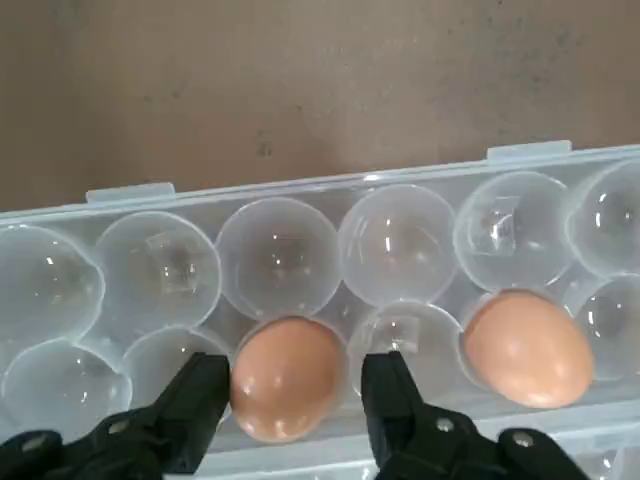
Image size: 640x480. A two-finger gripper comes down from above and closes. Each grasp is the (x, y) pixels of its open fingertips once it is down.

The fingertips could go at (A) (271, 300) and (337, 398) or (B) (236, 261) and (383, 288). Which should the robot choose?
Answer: A

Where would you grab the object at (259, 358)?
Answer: [[265, 292], [343, 405]]

